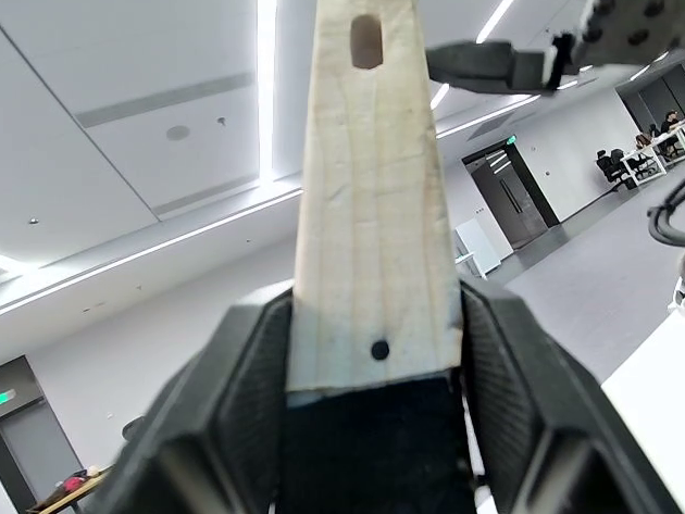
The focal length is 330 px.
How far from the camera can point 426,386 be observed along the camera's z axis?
0.230 ft

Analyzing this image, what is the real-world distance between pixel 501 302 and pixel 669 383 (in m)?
0.701

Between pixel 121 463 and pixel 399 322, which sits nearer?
pixel 121 463

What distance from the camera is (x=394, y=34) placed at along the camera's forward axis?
0.337ft

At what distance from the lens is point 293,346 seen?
0.248 ft

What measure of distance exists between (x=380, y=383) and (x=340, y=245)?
3.4 cm

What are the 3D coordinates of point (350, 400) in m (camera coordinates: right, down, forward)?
(0.002, 0.032, 0.071)

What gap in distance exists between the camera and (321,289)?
79 millimetres

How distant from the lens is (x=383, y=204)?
3.34 inches

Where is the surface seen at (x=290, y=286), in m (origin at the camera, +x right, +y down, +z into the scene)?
(-0.013, 0.007, 0.083)

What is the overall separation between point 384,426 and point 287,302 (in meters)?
0.035

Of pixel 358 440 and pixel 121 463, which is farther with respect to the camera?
pixel 358 440

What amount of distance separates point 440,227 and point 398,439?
1.96 inches

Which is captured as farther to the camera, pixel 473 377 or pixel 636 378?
pixel 636 378

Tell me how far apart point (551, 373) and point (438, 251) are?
3.6 cm

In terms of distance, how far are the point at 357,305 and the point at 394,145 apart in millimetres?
45

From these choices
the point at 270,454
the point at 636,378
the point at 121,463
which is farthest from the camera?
the point at 636,378

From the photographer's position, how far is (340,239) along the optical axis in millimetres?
83

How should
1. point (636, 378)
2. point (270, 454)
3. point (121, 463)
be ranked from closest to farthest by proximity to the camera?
point (121, 463) < point (270, 454) < point (636, 378)

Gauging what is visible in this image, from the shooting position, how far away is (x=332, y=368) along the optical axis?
2.88 inches

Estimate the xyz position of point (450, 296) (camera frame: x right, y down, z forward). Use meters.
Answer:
(0.025, 0.009, 0.075)

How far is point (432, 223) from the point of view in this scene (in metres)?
0.082

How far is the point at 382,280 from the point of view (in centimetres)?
7.8
